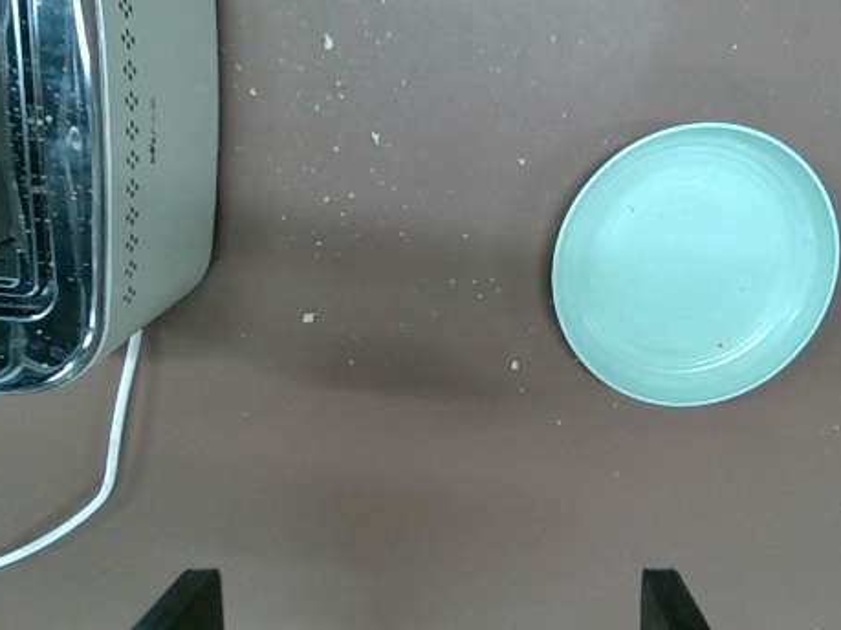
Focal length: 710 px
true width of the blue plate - 198 millimeters.
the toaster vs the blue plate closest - The toaster.
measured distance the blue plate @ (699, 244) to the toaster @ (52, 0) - 396 millimeters.
